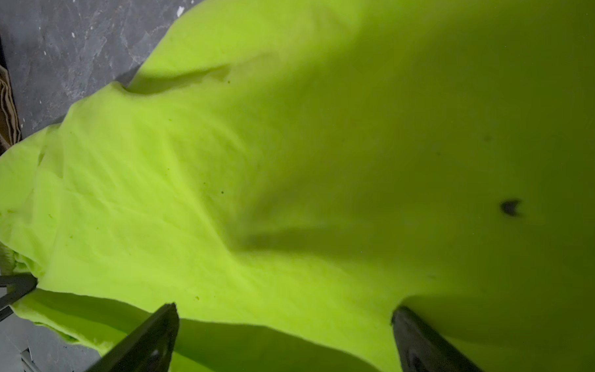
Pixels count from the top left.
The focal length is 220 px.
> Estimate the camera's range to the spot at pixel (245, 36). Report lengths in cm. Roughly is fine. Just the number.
11
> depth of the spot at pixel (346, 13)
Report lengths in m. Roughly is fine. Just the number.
0.09
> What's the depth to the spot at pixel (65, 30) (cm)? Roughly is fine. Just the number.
21
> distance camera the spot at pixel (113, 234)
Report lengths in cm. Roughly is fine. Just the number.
16
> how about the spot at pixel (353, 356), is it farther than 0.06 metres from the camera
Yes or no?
Yes
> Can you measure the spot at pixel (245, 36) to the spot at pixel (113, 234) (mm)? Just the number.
164
